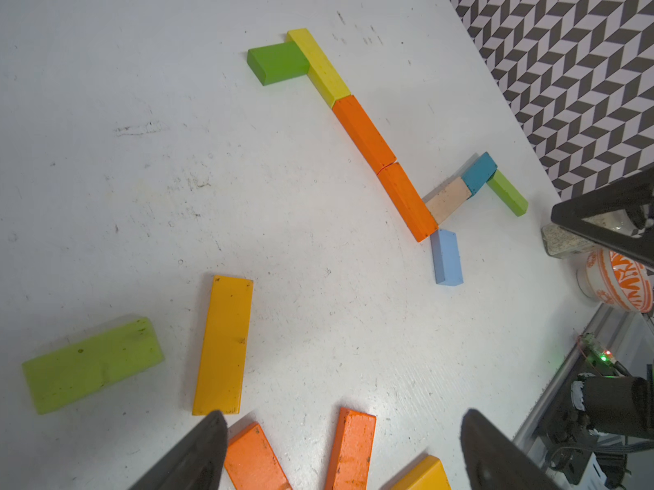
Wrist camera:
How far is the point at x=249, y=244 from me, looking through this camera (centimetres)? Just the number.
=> 23.9
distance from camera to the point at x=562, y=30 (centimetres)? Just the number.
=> 49.1
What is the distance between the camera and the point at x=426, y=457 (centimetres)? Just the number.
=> 23.9
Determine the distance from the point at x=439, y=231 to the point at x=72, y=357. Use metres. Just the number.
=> 0.340
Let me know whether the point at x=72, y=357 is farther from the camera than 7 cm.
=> yes
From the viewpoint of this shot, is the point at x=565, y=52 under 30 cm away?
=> no
